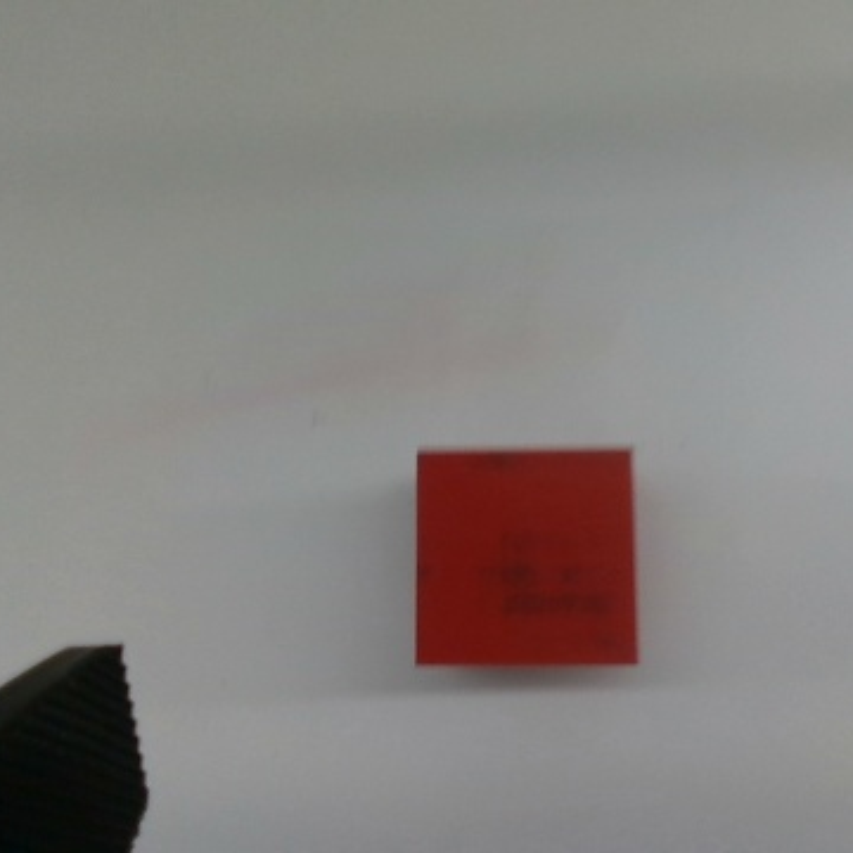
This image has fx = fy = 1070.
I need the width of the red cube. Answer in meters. The real width of the red cube is roughly 0.053 metres.
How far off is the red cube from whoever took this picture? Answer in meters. The depth of the red cube is 0.258 metres.
